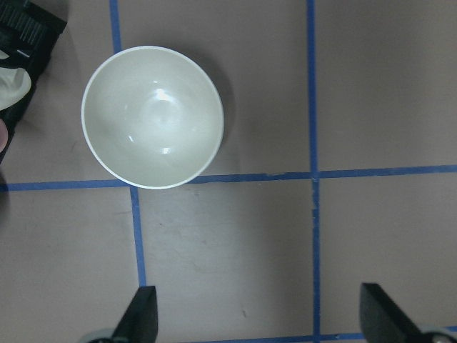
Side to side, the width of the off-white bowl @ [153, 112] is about 15.1 centimetres.
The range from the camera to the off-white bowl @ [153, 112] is 41.8 centimetres.
